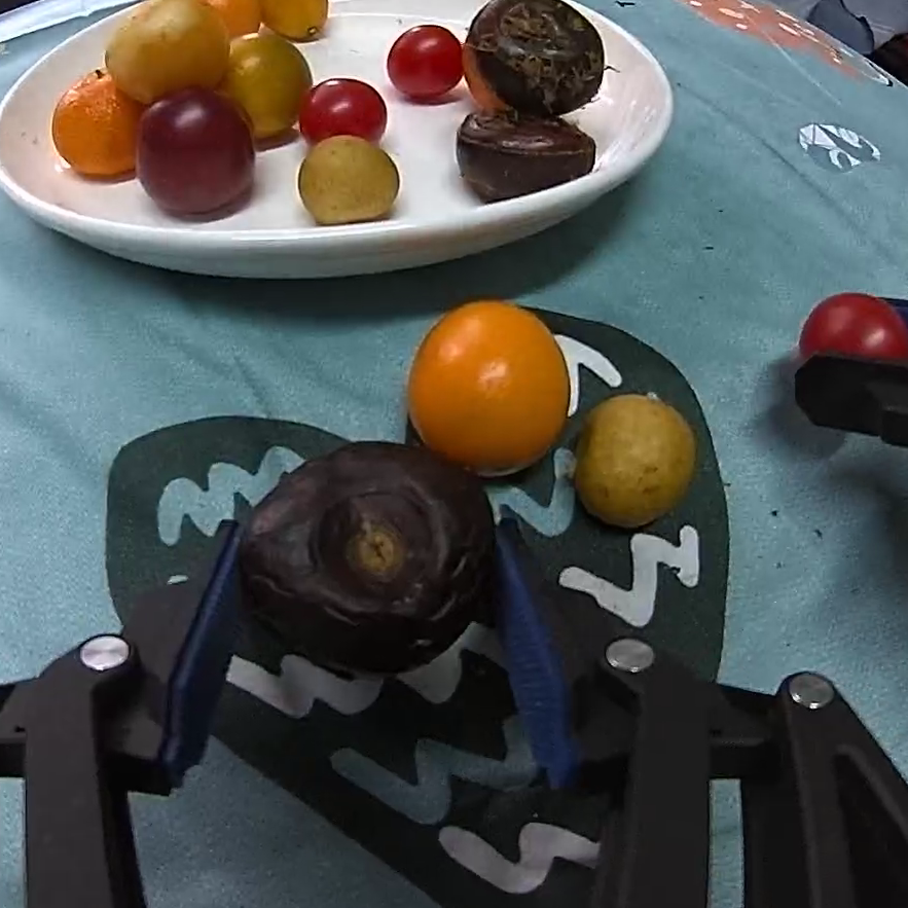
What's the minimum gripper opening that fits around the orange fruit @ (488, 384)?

3.3 cm

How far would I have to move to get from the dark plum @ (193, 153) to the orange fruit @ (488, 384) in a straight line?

10.6 cm

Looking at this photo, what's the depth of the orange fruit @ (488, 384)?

11.7 cm

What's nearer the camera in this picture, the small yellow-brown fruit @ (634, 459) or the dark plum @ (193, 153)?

The small yellow-brown fruit

